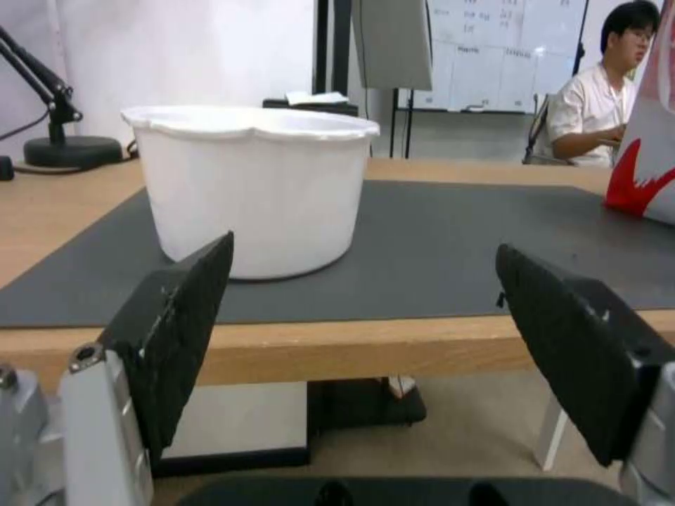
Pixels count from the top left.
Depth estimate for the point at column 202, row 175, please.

243 millimetres

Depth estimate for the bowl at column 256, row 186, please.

246 millimetres

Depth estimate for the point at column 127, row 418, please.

73 millimetres

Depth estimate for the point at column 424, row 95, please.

2802 millimetres

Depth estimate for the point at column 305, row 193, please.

260 millimetres

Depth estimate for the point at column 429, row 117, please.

3047 millimetres

